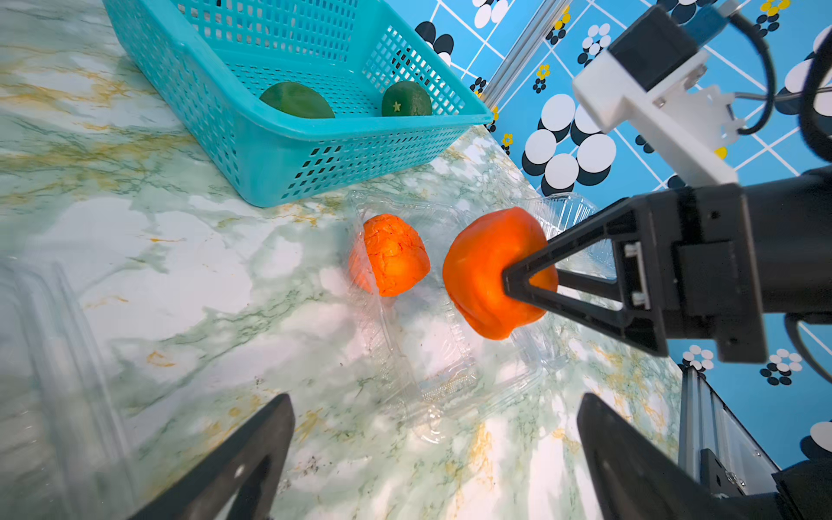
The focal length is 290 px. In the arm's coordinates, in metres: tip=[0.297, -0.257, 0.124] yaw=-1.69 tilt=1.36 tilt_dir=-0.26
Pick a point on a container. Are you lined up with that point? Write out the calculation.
Container: at (452, 376)
Spot straight below the gripper: (316, 483)
Gap right in the image ≈ 0.095 m
Gap up in the image ≈ 0.079 m
Image right, in the arm's axes = (cos(yaw), sin(yaw)) = (cos(-1.69), sin(-1.69)) = (-0.119, -0.993)
Image up, in the arm's axes = (-sin(yaw), cos(yaw)) = (0.993, -0.119)
Move = gap right × image right + gap up × image up = 0.095 × (-0.119, -0.993) + 0.079 × (0.993, -0.119) = (0.067, -0.104) m
Goal = tip + move = (0.297, -0.257) + (0.067, -0.104) = (0.364, -0.361) m
Length of the move = √(0.067² + (-0.104)²) = 0.124 m
Lined up (within 0.02 m)? 0.124 ≥ 0.02, so no
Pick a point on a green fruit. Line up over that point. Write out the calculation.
Green fruit: at (287, 96)
Spot straight below the gripper: (316, 483)
Gap right in the image ≈ -0.112 m
Gap up in the image ≈ 0.213 m
Image right, in the arm's axes = (cos(yaw), sin(yaw)) = (cos(-1.69), sin(-1.69)) = (-0.119, -0.993)
Image up, in the arm's axes = (-sin(yaw), cos(yaw)) = (0.993, -0.119)
Move = gap right × image right + gap up × image up = -0.112 × (-0.119, -0.993) + 0.213 × (0.993, -0.119) = (0.225, 0.086) m
Goal = tip + move = (0.297, -0.257) + (0.225, 0.086) = (0.522, -0.171) m
Length of the move = √(0.225² + 0.086²) = 0.241 m
Already lined up (within 0.02 m)? 0.241 ≥ 0.02, so no
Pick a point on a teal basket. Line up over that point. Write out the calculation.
Teal basket: at (264, 42)
Spot straight below the gripper: (316, 483)
Gap right in the image ≈ -0.186 m
Gap up in the image ≈ 0.368 m
Image right, in the arm's axes = (cos(yaw), sin(yaw)) = (cos(-1.69), sin(-1.69)) = (-0.119, -0.993)
Image up, in the arm's axes = (-sin(yaw), cos(yaw)) = (0.993, -0.119)
Move = gap right × image right + gap up × image up = -0.186 × (-0.119, -0.993) + 0.368 × (0.993, -0.119) = (0.388, 0.141) m
Goal = tip + move = (0.297, -0.257) + (0.388, 0.141) = (0.685, -0.116) m
Length of the move = √(0.388² + 0.141²) = 0.413 m
Already lined up (within 0.02 m)? 0.413 ≥ 0.02, so no
